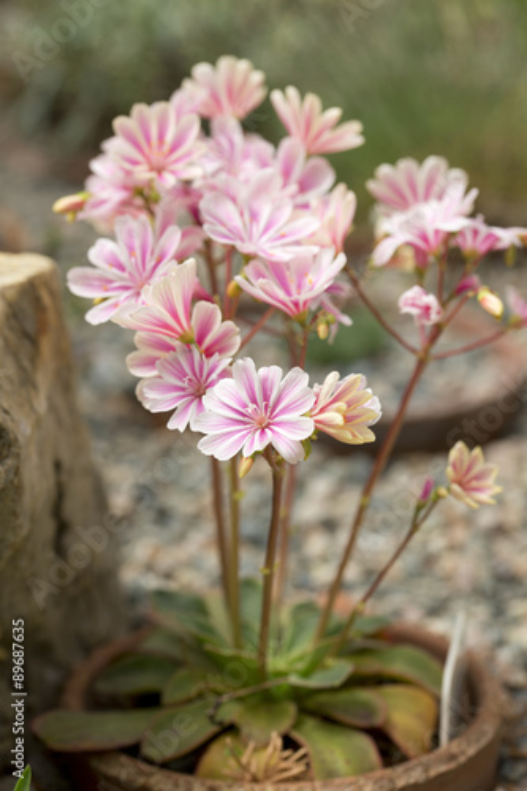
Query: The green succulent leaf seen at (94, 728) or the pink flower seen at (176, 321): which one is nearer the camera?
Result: the pink flower
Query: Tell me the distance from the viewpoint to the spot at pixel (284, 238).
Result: 36.7 centimeters
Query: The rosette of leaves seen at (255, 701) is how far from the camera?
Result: 41.2 centimeters
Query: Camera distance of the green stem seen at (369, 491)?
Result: 41.4 centimeters
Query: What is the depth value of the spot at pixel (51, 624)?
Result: 43.2 centimeters
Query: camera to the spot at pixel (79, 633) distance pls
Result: 45.4 centimeters
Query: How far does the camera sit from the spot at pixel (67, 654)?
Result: 44.4 centimeters
